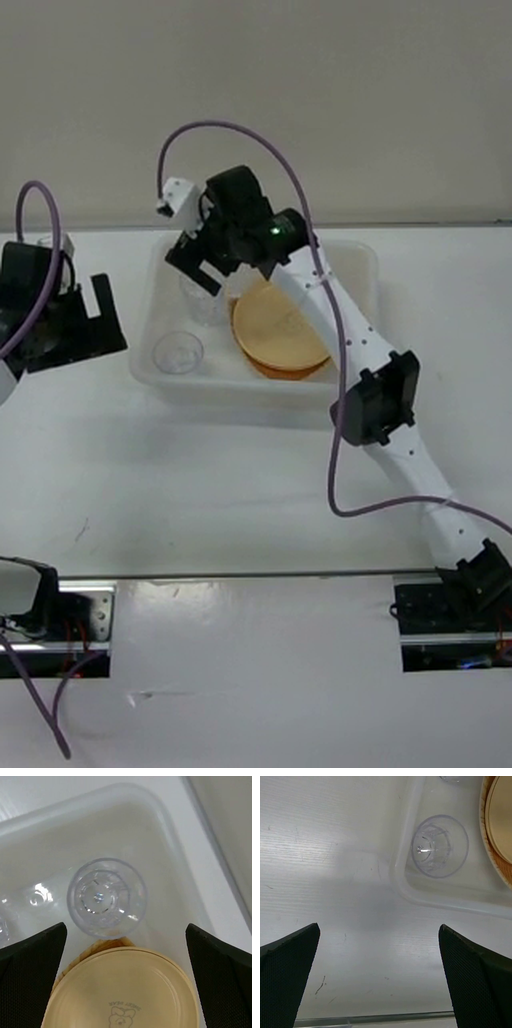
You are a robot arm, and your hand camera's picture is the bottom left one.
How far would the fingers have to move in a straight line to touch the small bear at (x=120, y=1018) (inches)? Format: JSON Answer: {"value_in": 7.4}
